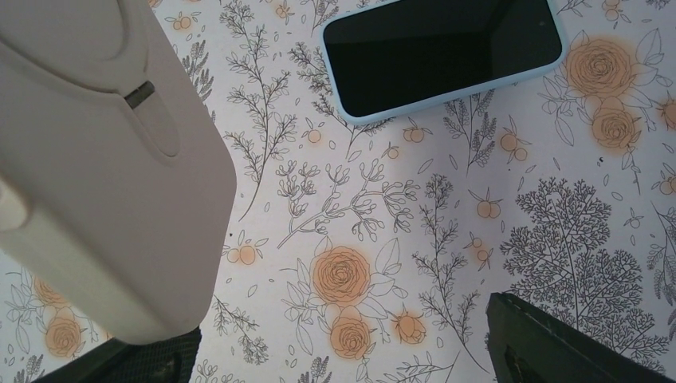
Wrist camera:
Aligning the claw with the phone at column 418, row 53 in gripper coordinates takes 0.046 meters right and 0.059 meters up.
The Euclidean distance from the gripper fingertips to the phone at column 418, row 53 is 0.187 meters.
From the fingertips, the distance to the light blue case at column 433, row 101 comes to 0.169 meters.
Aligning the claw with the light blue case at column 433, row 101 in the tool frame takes 0.055 meters right and 0.031 meters up.
